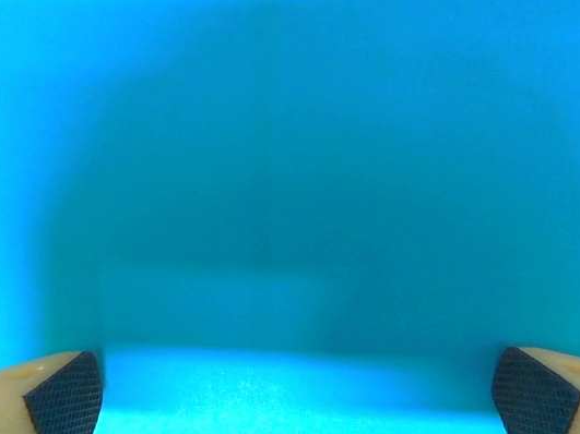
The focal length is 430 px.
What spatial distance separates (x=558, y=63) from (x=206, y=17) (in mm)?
67

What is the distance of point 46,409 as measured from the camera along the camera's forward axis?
7.5 centimetres

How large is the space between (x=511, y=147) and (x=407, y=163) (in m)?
0.020

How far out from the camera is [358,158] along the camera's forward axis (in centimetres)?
8.5

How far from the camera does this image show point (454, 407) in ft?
0.313

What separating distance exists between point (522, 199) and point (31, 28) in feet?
0.336

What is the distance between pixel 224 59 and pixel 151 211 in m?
0.034

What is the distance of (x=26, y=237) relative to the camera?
0.301 feet

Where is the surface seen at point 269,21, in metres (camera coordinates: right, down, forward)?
(-0.004, -0.037, 0.081)

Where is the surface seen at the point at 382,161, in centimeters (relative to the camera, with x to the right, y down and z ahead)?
(1.8, -1.1, 8.5)

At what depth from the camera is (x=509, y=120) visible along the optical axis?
0.083m

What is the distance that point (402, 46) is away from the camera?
0.081m

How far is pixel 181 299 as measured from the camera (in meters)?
0.093

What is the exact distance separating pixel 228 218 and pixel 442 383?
5.9 centimetres

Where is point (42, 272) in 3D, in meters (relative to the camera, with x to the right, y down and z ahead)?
(-0.054, 0.012, 0.093)

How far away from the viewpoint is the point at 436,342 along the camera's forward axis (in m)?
0.092

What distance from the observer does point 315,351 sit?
0.094 m

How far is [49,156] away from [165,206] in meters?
0.026
